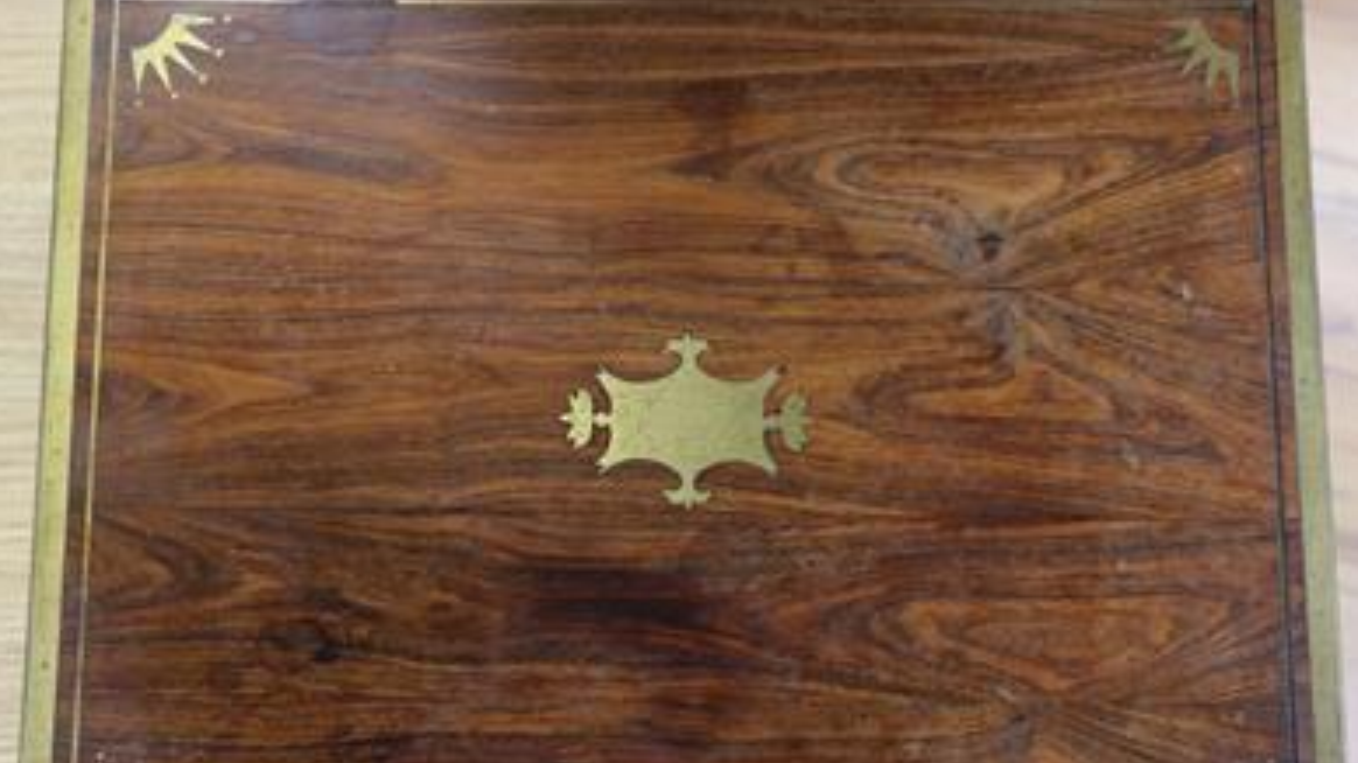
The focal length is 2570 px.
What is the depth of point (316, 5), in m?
0.691
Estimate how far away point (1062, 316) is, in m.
0.680
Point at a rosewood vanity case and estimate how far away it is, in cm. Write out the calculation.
Position in the image: (684, 446)
Edge pixels: (43, 456), (1324, 446)
Apparent span = sqrt((1324 - 43)**2 + (456 - 446)**2) = 1281 px
True span ~ 33.5 cm
Distance from the camera = focal length * true span / apparent span = 2570 * 33.5 / 1281 = 67.2 cm
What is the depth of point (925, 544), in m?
0.672
